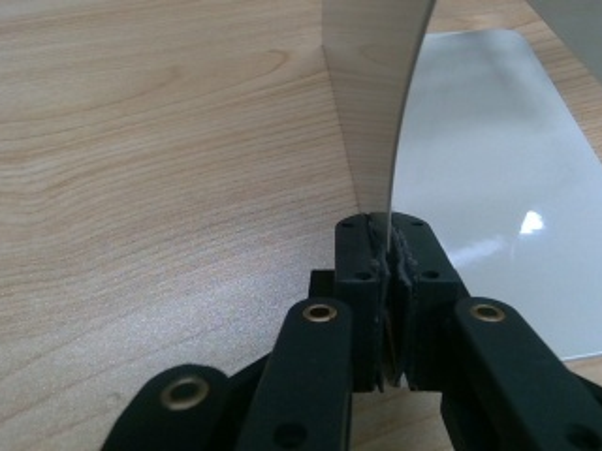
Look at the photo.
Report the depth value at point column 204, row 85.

It's about 0.155 m away.

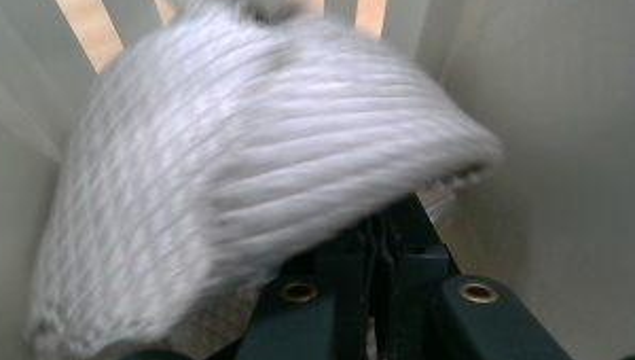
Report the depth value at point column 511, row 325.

It's about 0.064 m away.

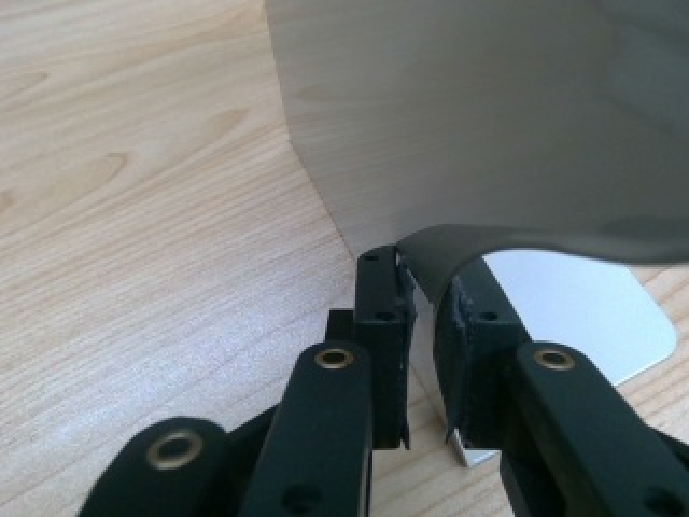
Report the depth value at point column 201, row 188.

It's about 0.180 m away.

